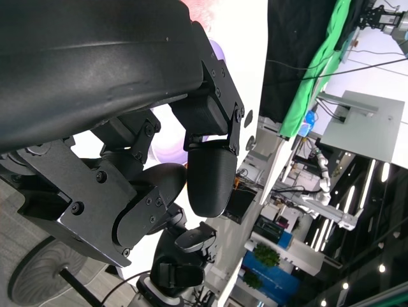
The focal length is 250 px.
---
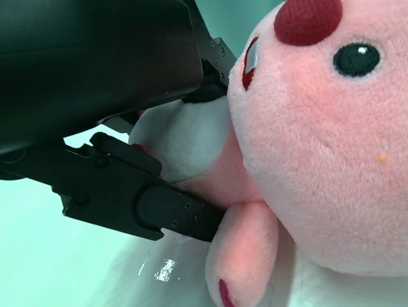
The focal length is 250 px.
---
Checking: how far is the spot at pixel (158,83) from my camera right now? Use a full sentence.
The estimated depth of the spot at pixel (158,83) from the camera is 7.6 cm.
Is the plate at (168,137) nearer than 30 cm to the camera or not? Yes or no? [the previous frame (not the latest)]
No.
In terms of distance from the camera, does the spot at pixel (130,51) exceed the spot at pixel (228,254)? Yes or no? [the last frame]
No.
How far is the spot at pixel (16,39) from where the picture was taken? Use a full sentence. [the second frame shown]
The spot at pixel (16,39) appears at a camera distance of 5.3 cm.
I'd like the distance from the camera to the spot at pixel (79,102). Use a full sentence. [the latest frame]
The estimated depth of the spot at pixel (79,102) from the camera is 6.3 cm.
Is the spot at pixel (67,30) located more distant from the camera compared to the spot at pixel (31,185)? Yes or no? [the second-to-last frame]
No.
